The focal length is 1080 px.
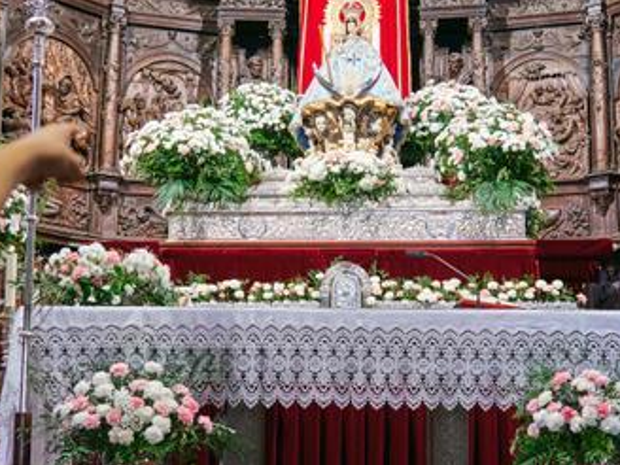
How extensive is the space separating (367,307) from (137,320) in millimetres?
1159

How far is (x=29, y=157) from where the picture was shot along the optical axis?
4.53 ft

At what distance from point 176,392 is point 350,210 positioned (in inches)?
113

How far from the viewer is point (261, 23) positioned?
1066cm

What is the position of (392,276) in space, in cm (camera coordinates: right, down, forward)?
(50, 27, 659)

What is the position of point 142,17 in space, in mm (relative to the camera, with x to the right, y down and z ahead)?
(-1583, -2026, 10563)

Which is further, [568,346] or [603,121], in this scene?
[603,121]

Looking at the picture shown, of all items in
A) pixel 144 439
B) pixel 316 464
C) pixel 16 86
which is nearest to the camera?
pixel 144 439

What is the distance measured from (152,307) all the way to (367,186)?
7.33 ft

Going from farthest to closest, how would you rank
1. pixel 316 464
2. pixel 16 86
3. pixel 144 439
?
pixel 16 86, pixel 316 464, pixel 144 439

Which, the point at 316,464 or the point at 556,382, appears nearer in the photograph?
the point at 556,382

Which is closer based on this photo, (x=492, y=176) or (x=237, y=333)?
(x=237, y=333)

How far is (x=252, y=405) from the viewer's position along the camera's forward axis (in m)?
4.93

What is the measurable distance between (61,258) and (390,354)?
1657 mm

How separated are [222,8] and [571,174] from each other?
12.1ft

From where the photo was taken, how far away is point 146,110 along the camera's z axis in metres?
10.4

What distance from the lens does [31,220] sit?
4543 millimetres

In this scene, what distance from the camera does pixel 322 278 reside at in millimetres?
5706

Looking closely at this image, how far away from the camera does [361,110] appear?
295 inches

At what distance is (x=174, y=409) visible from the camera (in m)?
4.27

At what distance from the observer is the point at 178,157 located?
23.1 feet

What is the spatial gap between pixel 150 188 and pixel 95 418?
573cm

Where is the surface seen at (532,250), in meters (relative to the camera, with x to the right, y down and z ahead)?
(1.38, 0.11, 6.71)
